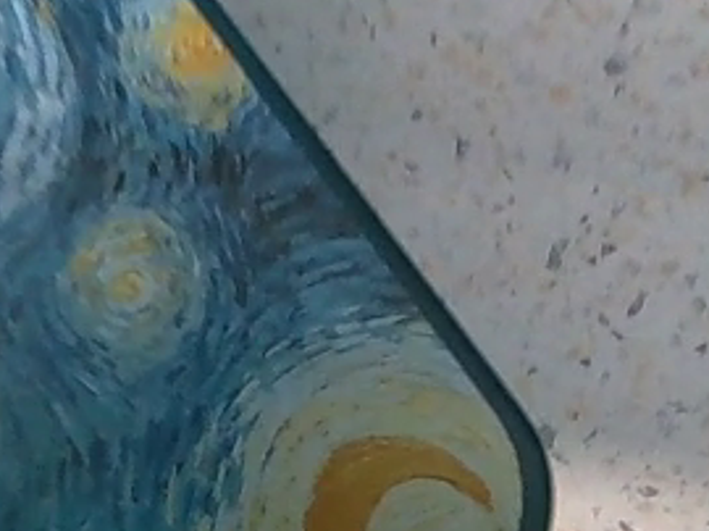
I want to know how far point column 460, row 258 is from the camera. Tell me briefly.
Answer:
Depth: 18.9 centimeters.
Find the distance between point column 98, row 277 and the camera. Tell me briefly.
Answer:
Close to 10.7 centimeters.
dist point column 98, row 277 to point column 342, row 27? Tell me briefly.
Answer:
9.9 centimeters
